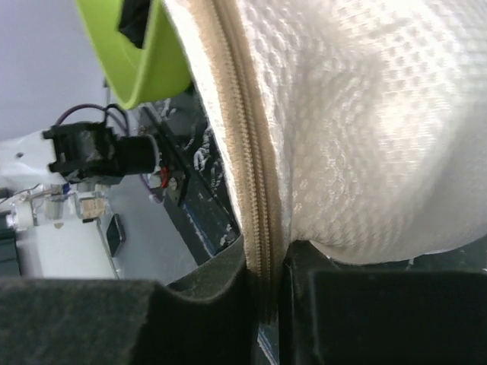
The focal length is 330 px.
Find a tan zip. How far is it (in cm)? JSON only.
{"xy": [239, 133], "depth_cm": 8.2}
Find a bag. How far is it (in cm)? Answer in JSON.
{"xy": [391, 106], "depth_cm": 11.2}
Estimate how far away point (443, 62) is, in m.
0.111
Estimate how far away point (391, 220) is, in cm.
12.1
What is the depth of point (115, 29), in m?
0.526
